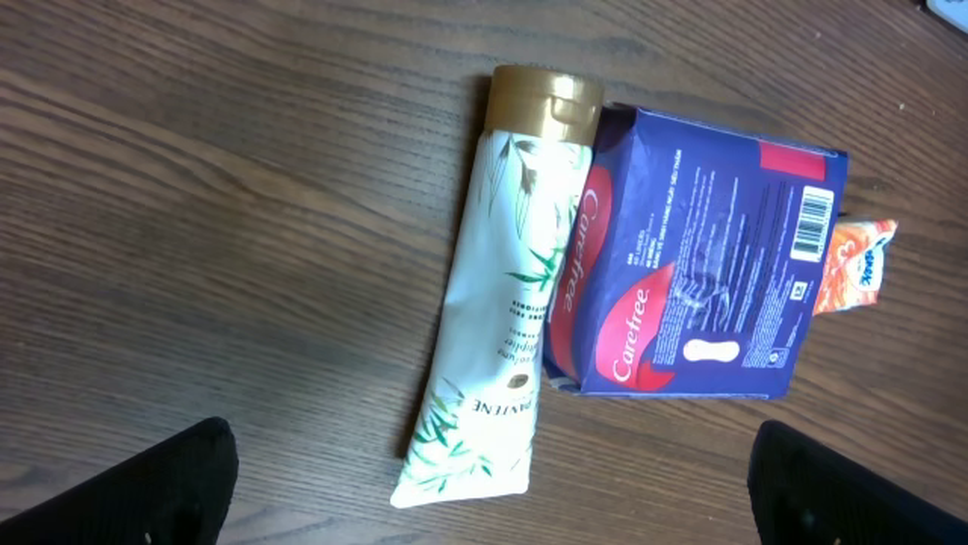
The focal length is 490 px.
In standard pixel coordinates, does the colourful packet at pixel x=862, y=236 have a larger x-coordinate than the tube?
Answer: yes
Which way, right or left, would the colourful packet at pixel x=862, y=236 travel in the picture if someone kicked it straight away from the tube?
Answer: right
